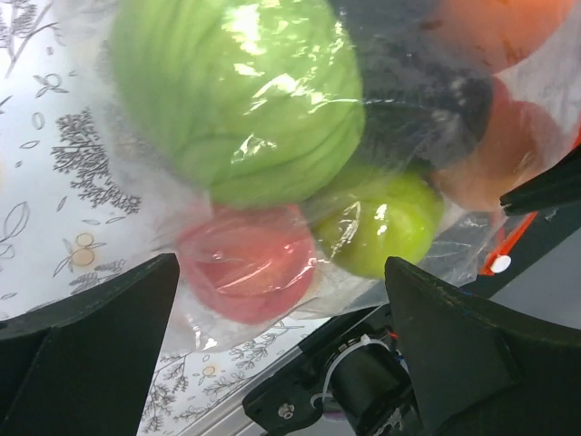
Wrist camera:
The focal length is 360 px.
Prompt: Along the approach direction, how far must the gripper still advance to reach the green apple near 376,215 (centimeters)?
Response: The green apple near 376,215: 4.0 cm.

Prompt: What's the horizontal offset of the green apple near 376,215 from the tool tip in this view (centimeters)?
Response: Best guess: 5.0 cm right.

